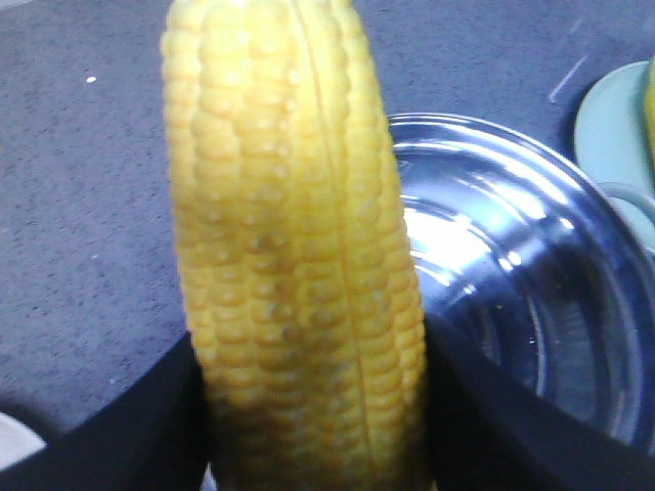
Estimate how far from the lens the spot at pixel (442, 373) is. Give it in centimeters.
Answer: 9.6 centimeters.
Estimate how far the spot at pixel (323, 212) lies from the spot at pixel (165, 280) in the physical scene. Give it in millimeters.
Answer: 307 millimeters.
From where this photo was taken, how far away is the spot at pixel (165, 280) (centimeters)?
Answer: 37.1 centimeters.
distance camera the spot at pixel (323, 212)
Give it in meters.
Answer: 0.089 meters.
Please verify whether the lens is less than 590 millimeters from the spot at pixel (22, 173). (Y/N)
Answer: Y.
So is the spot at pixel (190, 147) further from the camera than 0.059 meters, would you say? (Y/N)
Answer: Y.
